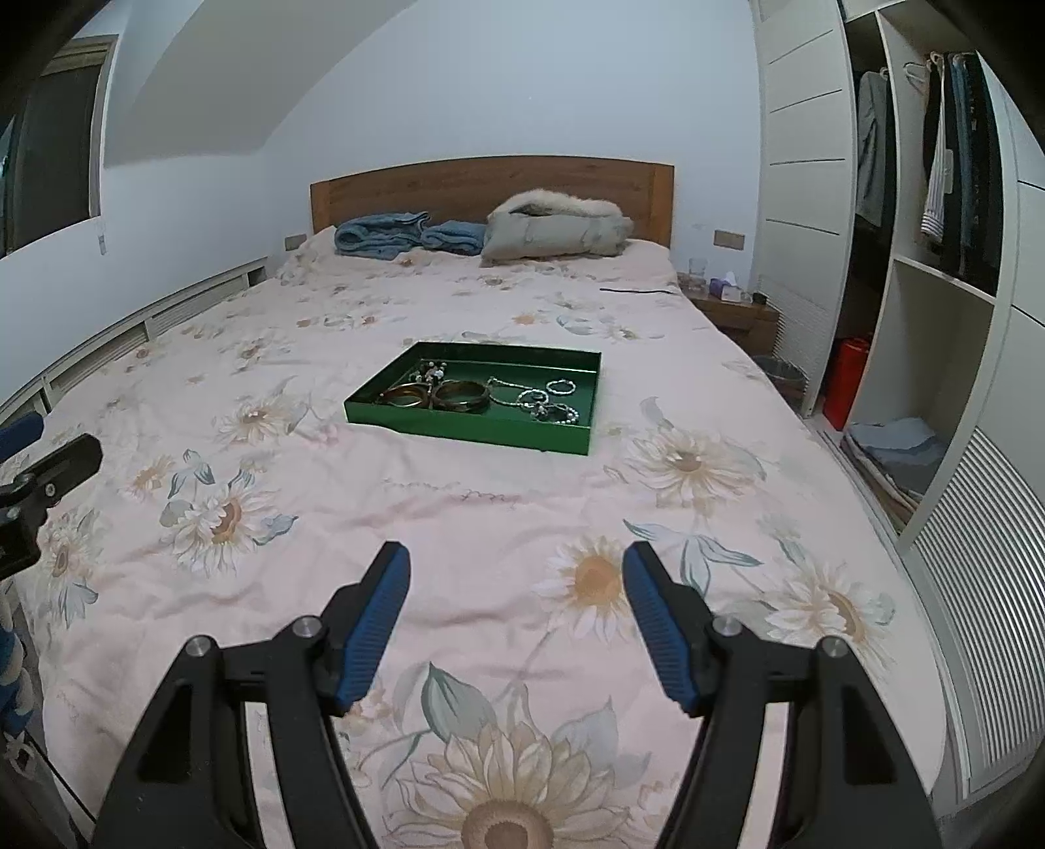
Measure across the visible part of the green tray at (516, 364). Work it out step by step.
Real size ≈ 30.6 cm
Edge pixels: (372, 377), (594, 404)
Size in the image = √((594 − 372)² + (404 − 377)²) = 224 px
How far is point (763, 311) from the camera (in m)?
1.41
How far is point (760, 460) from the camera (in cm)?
38.8
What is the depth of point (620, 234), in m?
1.30
